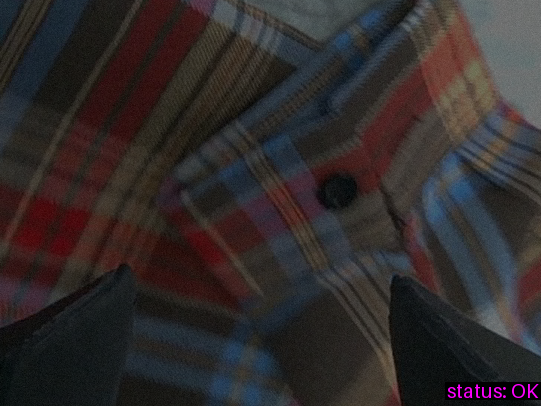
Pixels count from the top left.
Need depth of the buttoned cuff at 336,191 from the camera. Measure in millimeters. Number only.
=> 174
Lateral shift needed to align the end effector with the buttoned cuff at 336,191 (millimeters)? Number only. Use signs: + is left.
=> -21
